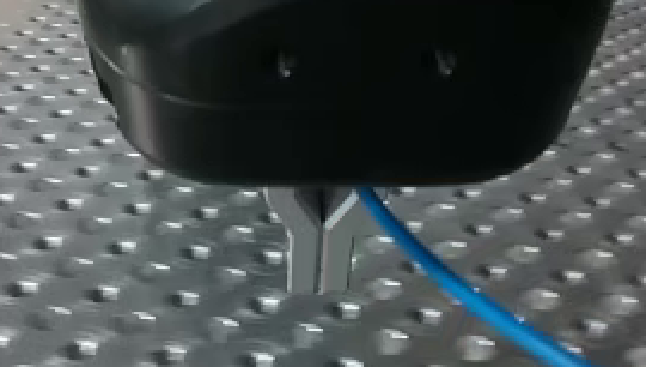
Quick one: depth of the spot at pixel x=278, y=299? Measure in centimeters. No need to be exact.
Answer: 18 cm.
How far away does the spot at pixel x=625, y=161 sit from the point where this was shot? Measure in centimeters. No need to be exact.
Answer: The spot at pixel x=625, y=161 sits about 26 cm away.
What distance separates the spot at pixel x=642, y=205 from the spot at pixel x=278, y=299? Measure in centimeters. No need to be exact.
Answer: It comes to 12 cm.
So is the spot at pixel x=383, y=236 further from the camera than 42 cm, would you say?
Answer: No
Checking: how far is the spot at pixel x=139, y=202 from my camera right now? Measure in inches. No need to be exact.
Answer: I'd estimate 8 in.
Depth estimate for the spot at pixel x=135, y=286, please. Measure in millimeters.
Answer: Roughly 178 mm.
